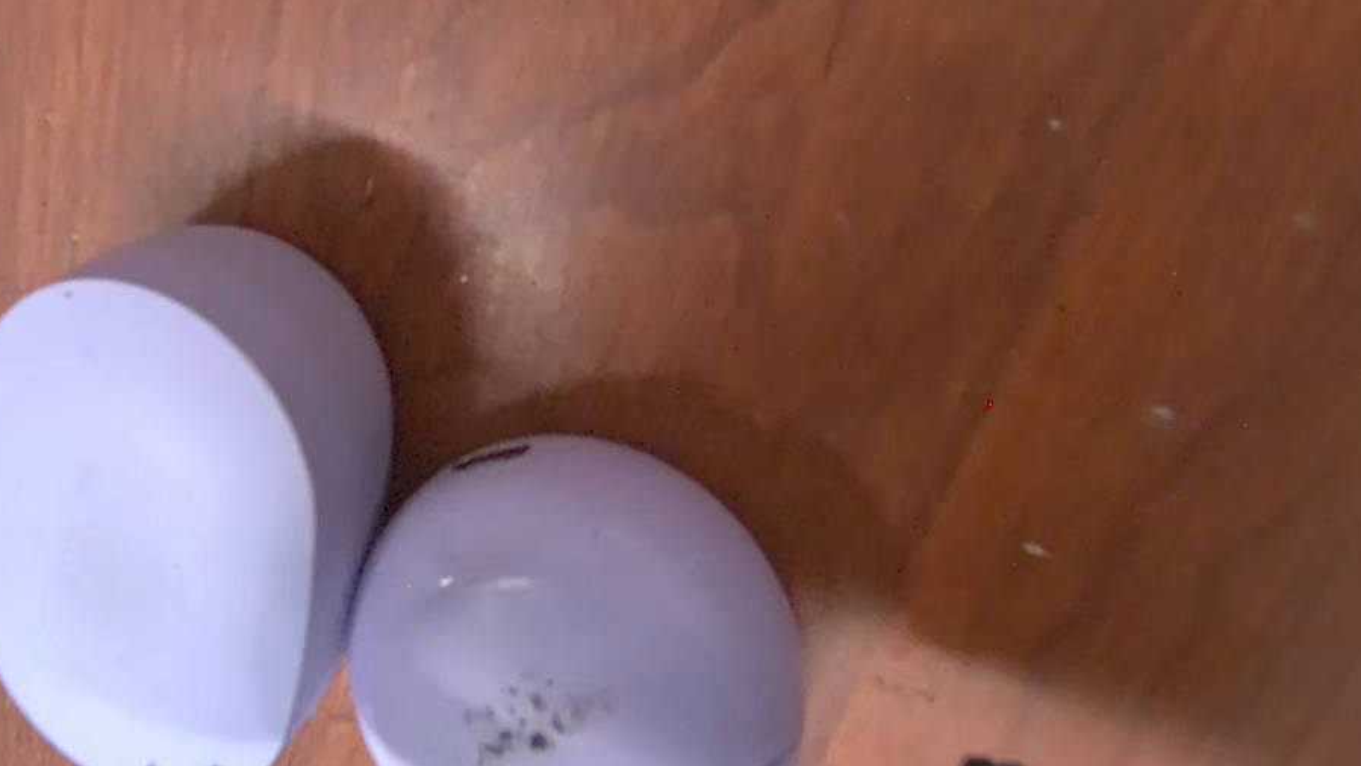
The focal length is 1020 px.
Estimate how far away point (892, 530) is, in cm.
10.8
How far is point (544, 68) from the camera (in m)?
0.10
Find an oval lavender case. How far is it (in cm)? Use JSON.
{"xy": [161, 529], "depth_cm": 9.8}
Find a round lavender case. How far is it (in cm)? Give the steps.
Position in the image: (569, 669)
Edges: (350, 632), (804, 717)
Size in pixels = √((804 − 350)² + (717 − 632)²) = 462 px
Actual size ≈ 4.6 cm
Distance from the camera = focal length × actual size ÷ size in pixels = 1020 × 4.6 ÷ 462 = 10.2 cm
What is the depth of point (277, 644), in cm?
10.1
